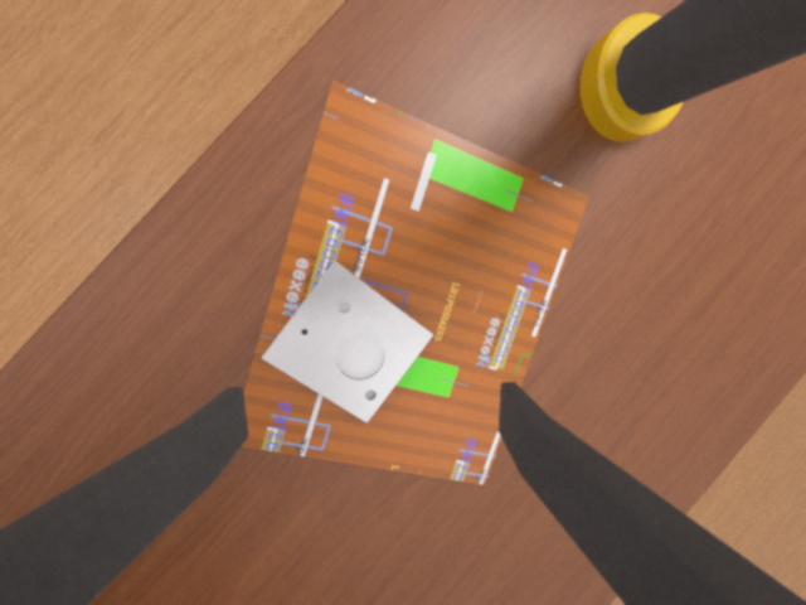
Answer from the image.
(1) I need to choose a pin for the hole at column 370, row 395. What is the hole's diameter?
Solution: 0.4 in
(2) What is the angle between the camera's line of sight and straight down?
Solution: 15 degrees
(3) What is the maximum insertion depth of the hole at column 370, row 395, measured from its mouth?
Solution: 0.3 in
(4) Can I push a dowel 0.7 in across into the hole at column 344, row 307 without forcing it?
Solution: no
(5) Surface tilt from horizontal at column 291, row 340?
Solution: 0 degrees
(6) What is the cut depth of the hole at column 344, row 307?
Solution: 0.2 in
